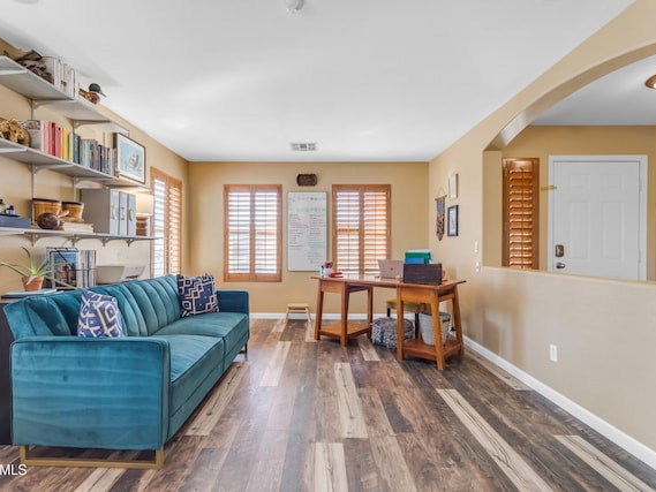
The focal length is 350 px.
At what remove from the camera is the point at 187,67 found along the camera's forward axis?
2570mm

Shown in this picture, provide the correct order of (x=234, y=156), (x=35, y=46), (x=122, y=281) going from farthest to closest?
(x=234, y=156) → (x=122, y=281) → (x=35, y=46)

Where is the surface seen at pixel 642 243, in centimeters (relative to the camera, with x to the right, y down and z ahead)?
(330, -2, 386)

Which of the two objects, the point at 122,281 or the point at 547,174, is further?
the point at 547,174

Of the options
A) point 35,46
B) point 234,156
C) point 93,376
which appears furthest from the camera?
point 234,156

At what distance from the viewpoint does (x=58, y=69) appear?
225 centimetres

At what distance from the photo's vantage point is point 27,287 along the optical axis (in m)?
2.13

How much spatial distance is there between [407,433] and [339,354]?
64.7 inches

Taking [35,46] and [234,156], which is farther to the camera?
[234,156]

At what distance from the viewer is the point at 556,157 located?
3.92m

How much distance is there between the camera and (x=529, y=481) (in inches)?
69.8

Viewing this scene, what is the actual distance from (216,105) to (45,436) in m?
2.76

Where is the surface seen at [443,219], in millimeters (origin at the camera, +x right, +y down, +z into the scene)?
(1553, -359, 4851)

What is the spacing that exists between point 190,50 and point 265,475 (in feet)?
8.59

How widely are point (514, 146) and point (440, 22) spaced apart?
2.30 metres

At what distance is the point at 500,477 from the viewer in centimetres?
179

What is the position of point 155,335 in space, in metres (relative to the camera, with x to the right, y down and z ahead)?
(-1.35, 0.70, 2.69)

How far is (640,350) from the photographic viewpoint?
6.64 ft

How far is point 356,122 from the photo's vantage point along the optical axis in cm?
373

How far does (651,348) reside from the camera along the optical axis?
1958 millimetres

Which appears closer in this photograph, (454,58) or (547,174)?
(454,58)

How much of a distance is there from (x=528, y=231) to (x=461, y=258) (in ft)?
2.45

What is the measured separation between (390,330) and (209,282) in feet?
6.83
